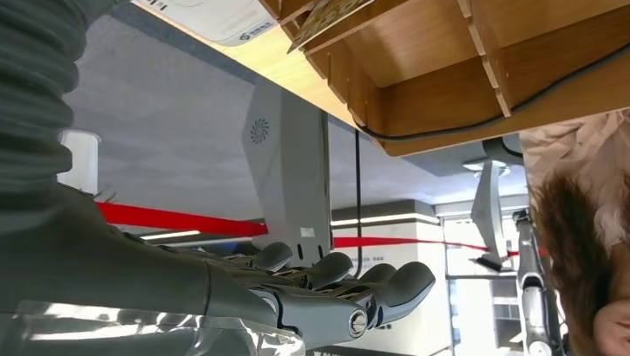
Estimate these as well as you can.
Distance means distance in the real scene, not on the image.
(1) How far is the point at column 614, row 180 from the point at column 390, row 126?
Solution: about 65.0 centimeters
(2) What distance separates the point at column 629, row 142 from the camera?
Solution: about 68.5 centimeters
(3) Give me the range from the camera to the point at column 447, row 98.
Solution: about 25.9 centimeters
(4) Along the viewing direction, how far away is the point at column 390, row 126?
Solution: about 27.9 centimeters
(5) So which is further, the point at column 438, row 103 or the point at column 540, row 147?
Solution: the point at column 540, row 147
(6) What's the z-distance of the point at column 614, row 180 from the camera?
Solution: about 68.6 centimeters
(7) How far into the scene is the point at column 623, row 340, counting from the camera?
Solution: about 60.4 centimeters
